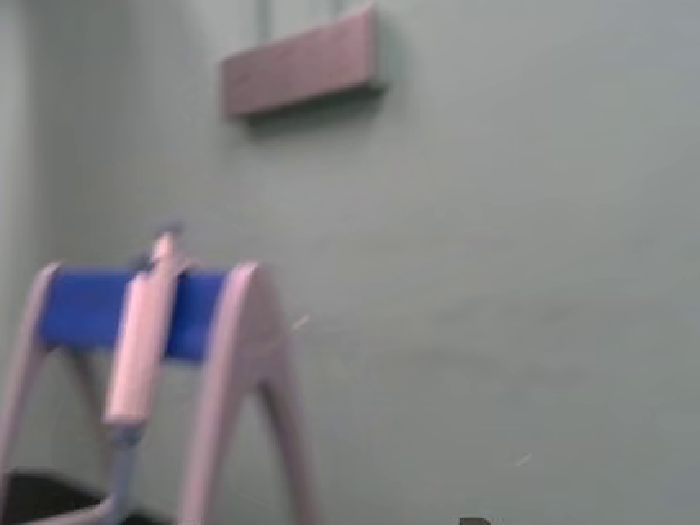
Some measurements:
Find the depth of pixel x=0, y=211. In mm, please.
About 1461 millimeters

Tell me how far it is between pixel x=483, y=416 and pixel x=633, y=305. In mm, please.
About 201 millimeters

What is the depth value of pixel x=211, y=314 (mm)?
About 444 millimeters

